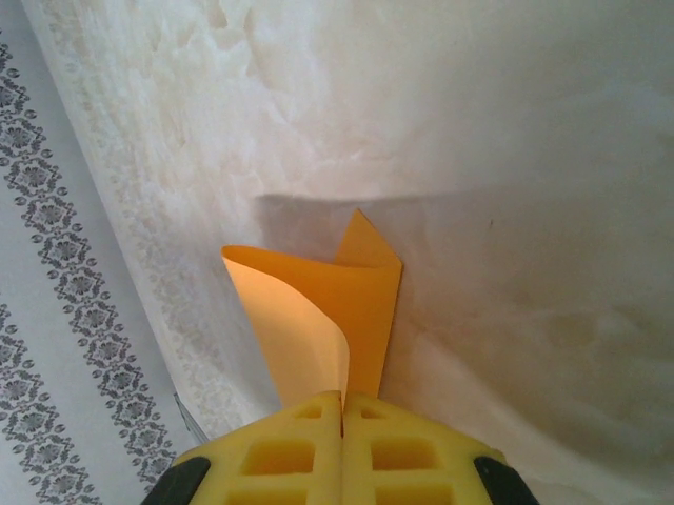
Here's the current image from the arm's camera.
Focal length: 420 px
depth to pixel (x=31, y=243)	62.6 cm
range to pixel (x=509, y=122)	6.9 cm
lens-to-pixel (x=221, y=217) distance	20.3 cm
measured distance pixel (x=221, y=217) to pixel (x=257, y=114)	7.7 cm
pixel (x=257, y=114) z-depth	13.7 cm
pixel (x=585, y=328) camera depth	7.1 cm
